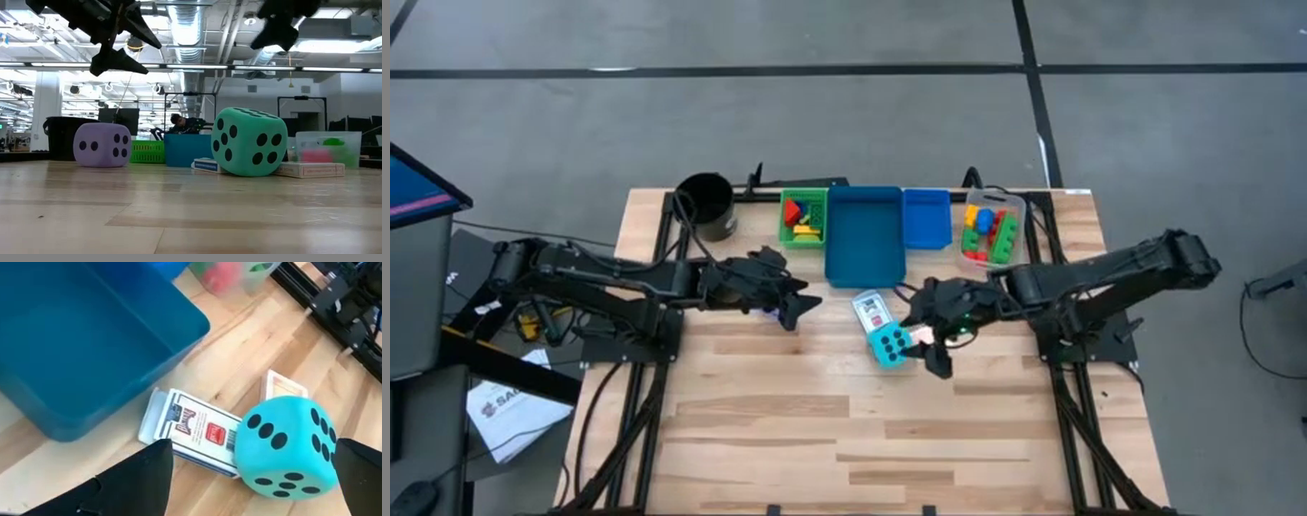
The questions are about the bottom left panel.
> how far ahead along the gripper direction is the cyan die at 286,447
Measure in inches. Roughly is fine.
Looks like 6 inches.
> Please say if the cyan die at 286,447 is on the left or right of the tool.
Confirmed: right.
